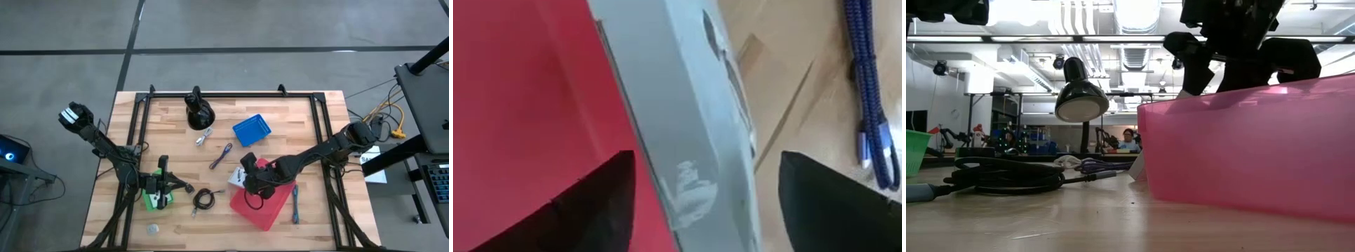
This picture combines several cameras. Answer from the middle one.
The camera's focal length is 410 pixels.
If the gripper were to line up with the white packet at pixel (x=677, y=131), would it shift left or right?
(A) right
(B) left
B
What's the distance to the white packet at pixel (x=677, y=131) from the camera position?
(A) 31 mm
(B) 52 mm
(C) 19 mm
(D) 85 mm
D
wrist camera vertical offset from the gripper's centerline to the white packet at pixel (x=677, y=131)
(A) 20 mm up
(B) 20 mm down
A
